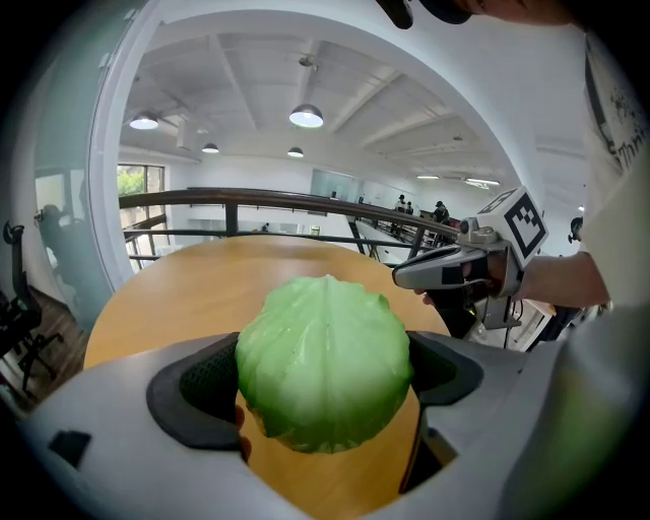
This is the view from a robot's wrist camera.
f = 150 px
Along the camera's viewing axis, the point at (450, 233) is 112 cm out.
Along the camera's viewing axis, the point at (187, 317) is 26 cm out.
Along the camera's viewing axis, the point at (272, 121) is 451 cm out.
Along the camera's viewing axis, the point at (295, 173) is 597 cm out.
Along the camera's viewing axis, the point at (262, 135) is 494 cm out.
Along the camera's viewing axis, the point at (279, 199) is 79 cm out.
